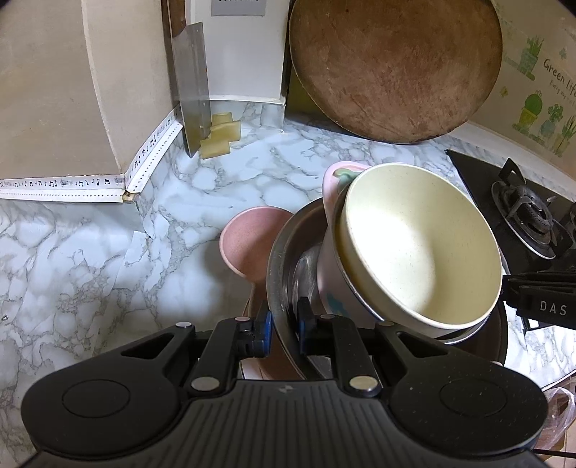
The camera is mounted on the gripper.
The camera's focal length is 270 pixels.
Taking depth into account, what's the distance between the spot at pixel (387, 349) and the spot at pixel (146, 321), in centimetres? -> 21.9
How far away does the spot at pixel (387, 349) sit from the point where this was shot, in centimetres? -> 7.7
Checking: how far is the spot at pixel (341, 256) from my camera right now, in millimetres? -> 128
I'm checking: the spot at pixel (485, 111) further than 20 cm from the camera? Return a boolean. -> True
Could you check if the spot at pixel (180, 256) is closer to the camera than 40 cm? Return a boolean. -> True
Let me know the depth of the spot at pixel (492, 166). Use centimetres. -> 48.4
